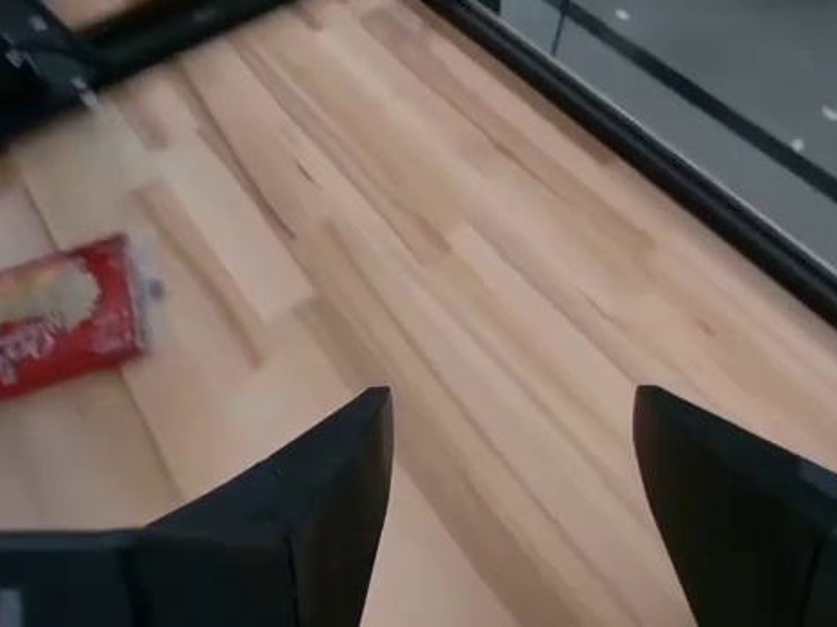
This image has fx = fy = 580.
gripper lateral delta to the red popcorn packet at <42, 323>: Left by 11.8 inches.
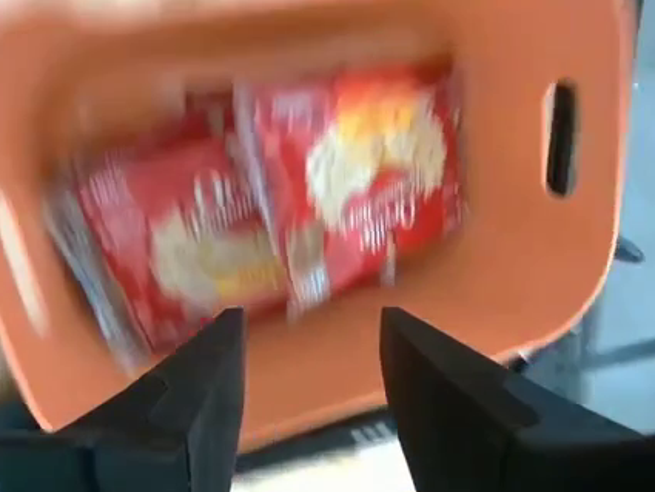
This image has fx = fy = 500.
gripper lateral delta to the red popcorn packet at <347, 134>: Right by 1.2 inches.
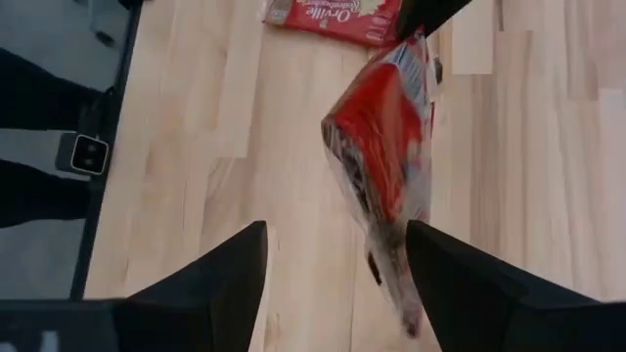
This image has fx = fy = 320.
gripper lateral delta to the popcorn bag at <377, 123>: Right by 0.4 inches.
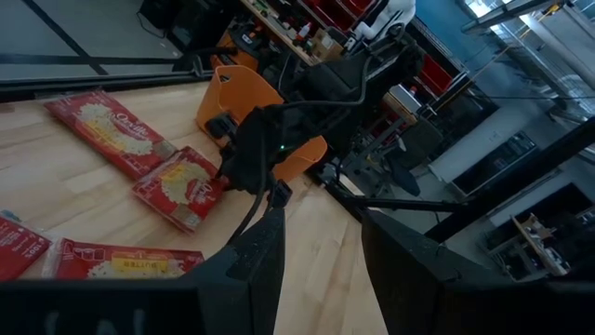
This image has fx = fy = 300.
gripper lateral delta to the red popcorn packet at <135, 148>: Left by 10.3 inches.
